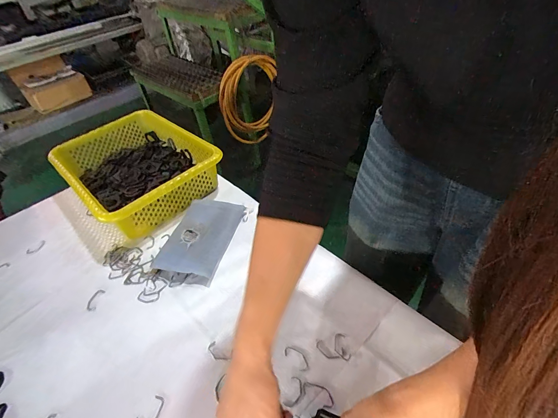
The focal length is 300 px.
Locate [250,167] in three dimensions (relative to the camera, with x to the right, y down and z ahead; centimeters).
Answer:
(-14.7, -21.9, 159.9)

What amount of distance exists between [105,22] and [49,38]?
1.464ft

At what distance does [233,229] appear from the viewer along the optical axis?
558mm

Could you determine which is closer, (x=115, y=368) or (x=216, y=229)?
(x=115, y=368)

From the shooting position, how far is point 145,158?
0.74 m

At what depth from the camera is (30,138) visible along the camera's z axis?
1.70 metres

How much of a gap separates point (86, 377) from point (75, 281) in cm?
17.8

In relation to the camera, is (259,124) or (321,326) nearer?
(321,326)

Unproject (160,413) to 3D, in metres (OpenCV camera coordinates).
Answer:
(-0.144, 0.247, 0.369)

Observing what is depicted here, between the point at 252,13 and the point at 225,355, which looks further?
the point at 252,13

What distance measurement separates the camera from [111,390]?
393 mm

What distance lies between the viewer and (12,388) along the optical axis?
1.321ft

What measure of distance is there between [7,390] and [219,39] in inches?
75.99

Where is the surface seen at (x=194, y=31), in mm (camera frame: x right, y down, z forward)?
(-543, -1140, 1957)

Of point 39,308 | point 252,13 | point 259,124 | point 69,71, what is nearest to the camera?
point 39,308

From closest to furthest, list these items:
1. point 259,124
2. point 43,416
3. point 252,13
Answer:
point 43,416
point 252,13
point 259,124

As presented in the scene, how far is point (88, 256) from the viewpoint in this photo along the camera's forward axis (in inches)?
22.18

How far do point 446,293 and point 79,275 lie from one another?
0.61 metres

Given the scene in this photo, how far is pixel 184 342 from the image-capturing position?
431 millimetres

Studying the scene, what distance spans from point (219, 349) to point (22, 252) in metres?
0.46

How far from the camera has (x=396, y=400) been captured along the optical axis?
0.26 m

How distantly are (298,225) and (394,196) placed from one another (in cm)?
18.6

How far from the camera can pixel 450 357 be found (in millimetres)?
262
